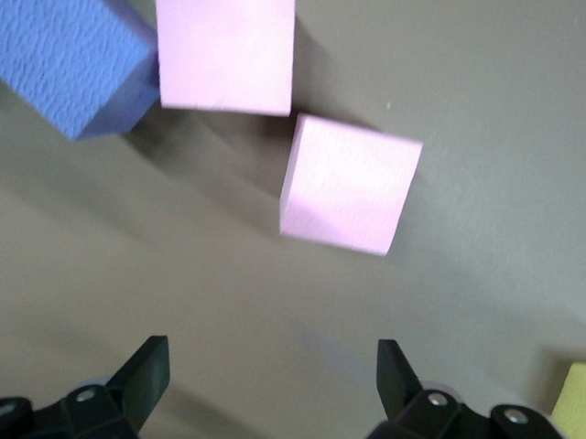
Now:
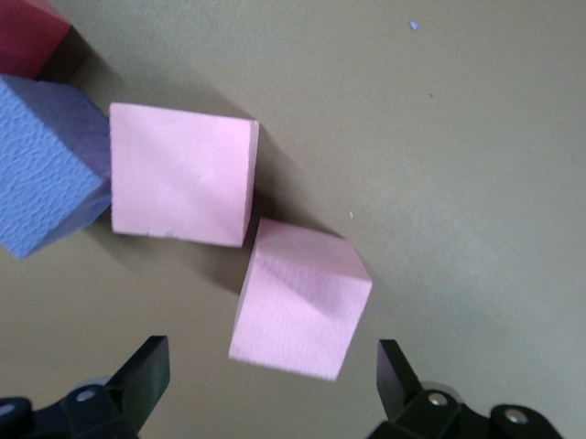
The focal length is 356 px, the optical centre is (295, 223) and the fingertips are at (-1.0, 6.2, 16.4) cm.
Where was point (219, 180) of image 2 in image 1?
[265, 43]
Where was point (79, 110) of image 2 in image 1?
out of view
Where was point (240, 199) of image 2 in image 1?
[286, 63]
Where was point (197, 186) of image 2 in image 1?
[243, 49]
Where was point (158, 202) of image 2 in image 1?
[205, 69]
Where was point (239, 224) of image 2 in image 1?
[286, 90]
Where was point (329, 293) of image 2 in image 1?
[378, 159]
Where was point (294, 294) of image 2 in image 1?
[343, 163]
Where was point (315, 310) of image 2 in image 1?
[365, 178]
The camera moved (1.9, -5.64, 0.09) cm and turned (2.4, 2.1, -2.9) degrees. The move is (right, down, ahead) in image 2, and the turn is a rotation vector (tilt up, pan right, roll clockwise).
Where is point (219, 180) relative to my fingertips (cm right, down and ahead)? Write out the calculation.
In image 1: (265, 43)
Lens distortion: small
Corrected for the turn = (265, 43) rotated by (-2.4, -2.1, 2.9) degrees = (261, 59)
Disparity in y = 59 - 180 = -121 px
Pixels from centre = 59 - 223 = -164 px
Depth = (focal length * move down - pixels from centre * move ahead) / disparity = (356 * (-5.64) - (-164) * 0.09) / (-121) = (-2007.84 - (-14.76)) / (-121) = -1993.08 / (-121) = 16.5 cm
Right of the camera = (x - centre x) * depth / focal length = (219 - 295) * 16.5 / 356 = -3.5 cm
Down from the camera = (y - centre y) * depth / focal length = (180 - 223) * 16.5 / 356 = -2.0 cm
Offset = (right, down, depth) - fingertips = (-3.5, -2.0, 16.5) - (-1.0, 6.2, 16.4) = (-2.5, -8.2, 0.1) cm
Between the fingers? no
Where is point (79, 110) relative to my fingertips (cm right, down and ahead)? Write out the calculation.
In image 1: out of view, so can't triangulate
Depth: about 18.8 cm
Right of the camera: about -11.6 cm
Down from the camera: about -6.1 cm
Offset = (right, down, depth) - fingertips = (-11.6, -6.1, 18.8) - (-1.0, 6.2, 16.4) = (-10.6, -12.3, 2.4) cm
Between the fingers? no
